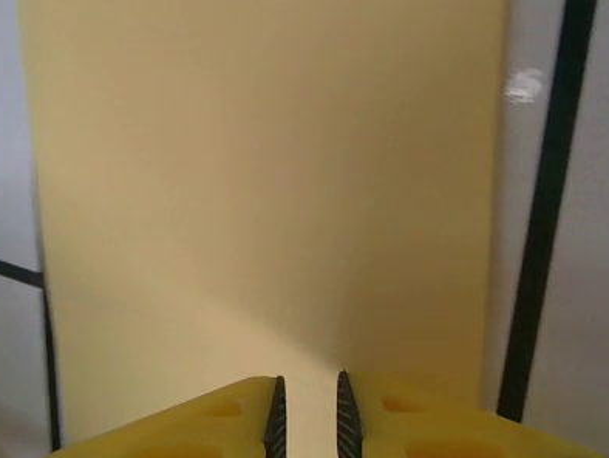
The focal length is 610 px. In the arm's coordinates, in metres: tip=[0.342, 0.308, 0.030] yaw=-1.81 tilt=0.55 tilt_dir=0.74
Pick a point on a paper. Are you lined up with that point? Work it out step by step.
Paper: at (269, 96)
Where the gripper would land: (349, 366)
Offset right in the picture: about -0.012 m
Offset up in the picture: about 0.046 m
Picture right, in the arm's axes = (cos(yaw), sin(yaw)) = (cos(-1.81), sin(-1.81)) = (-0.237, -0.972)
Picture up, in the arm's axes = (-sin(yaw), cos(yaw)) = (0.972, -0.237)
Move = offset right * picture right + offset up * picture up = -0.012 * (-0.237, -0.972) + 0.046 * (0.972, -0.237) = (0.048, 0.001) m
Goal = tip + move = (0.342, 0.308) + (0.048, 0.001) = (0.390, 0.309) m
Length of the move = sqrt(0.048^2 + 0.001^2) = 0.048 m
Lined up (within 0.02 m)? 0.048 >= 0.02, so no
